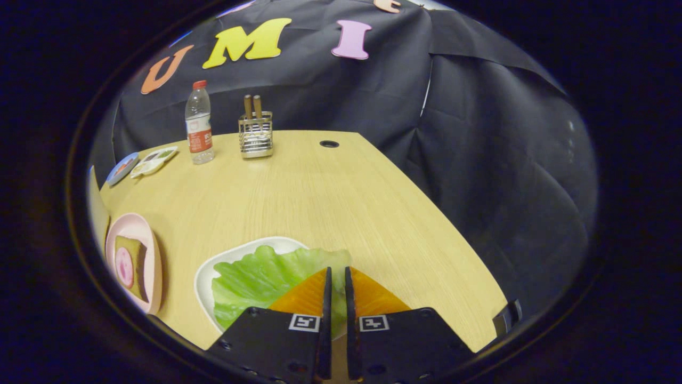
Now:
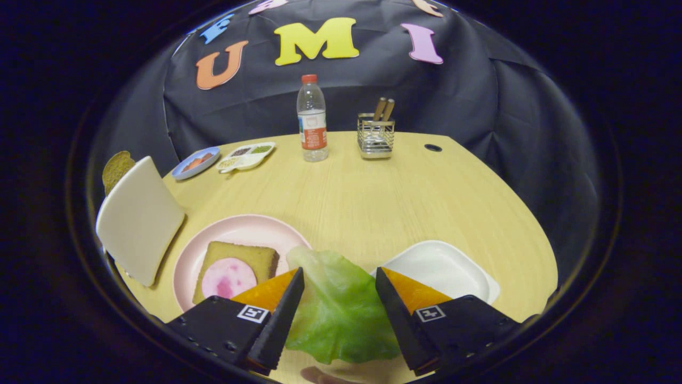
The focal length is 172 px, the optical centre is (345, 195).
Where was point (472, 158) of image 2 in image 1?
[374, 153]
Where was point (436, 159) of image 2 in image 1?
[327, 155]
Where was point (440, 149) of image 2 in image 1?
[337, 145]
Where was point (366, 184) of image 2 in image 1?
[227, 185]
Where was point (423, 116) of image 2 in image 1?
[339, 113]
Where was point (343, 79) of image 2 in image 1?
[257, 79]
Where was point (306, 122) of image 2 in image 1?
[189, 126]
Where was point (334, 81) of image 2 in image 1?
[247, 82]
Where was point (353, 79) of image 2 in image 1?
[266, 79]
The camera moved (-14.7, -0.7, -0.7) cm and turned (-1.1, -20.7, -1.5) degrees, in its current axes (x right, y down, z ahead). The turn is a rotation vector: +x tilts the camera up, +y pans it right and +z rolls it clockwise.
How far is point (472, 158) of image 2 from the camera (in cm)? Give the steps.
Match in image 1: (374, 153)
Lens distortion: too large to triangulate
Depth by eye ≈ 41.4 cm
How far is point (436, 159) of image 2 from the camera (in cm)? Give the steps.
Match in image 1: (327, 155)
Lens distortion: too large to triangulate
Depth by eye ≈ 40.2 cm
